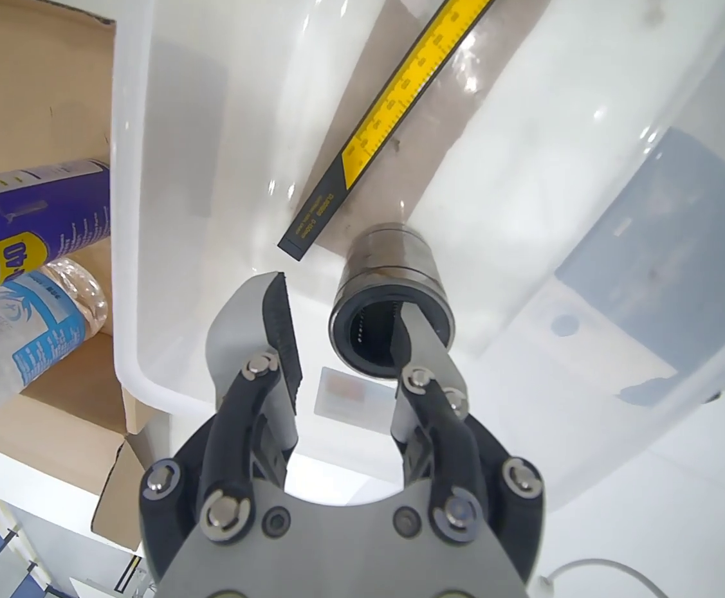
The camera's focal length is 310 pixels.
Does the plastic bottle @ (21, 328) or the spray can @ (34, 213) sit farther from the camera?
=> the plastic bottle
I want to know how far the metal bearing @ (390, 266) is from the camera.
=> about 12.8 centimeters
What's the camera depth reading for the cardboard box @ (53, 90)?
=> about 14.8 centimeters
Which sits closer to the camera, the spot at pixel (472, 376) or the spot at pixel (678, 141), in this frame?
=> the spot at pixel (678, 141)
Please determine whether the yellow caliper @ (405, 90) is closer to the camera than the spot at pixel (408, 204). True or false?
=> true
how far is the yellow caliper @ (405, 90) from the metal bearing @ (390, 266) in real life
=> about 8.0 centimeters
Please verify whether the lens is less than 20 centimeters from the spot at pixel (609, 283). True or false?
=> true
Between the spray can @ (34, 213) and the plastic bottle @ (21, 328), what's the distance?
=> about 7.8 centimeters
